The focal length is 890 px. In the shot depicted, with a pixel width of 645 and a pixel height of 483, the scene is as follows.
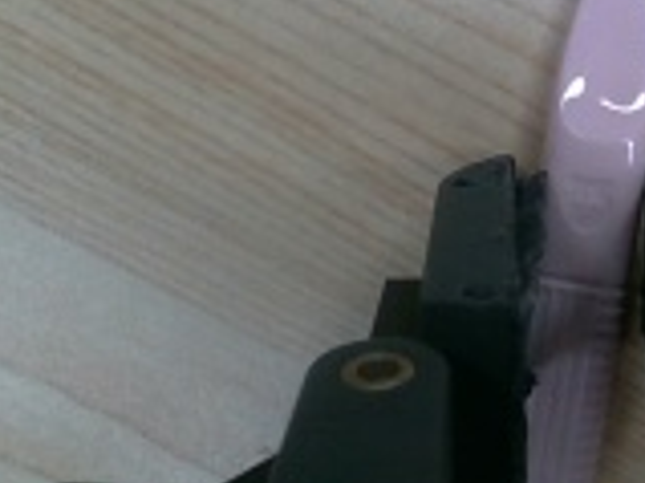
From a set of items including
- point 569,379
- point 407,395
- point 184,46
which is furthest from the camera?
point 184,46

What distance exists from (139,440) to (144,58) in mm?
49

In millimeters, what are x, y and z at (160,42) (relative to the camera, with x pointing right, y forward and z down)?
(-19, 113, -24)

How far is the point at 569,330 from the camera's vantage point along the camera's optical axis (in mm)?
91

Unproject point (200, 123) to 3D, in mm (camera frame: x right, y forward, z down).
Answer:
(-14, 114, -15)

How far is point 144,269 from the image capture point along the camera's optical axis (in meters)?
0.119

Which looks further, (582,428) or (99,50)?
(99,50)

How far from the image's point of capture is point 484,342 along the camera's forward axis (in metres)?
0.071

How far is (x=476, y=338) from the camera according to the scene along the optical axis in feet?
0.234

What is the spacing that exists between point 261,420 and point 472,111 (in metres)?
0.048

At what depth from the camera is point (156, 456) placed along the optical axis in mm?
124

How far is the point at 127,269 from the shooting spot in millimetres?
120

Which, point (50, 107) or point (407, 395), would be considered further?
point (50, 107)

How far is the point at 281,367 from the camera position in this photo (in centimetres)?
11.8

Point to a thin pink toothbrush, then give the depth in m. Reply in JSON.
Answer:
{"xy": [614, 46], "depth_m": 0.094}

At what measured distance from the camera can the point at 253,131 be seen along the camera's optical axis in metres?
0.113

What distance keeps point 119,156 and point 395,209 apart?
0.035 meters
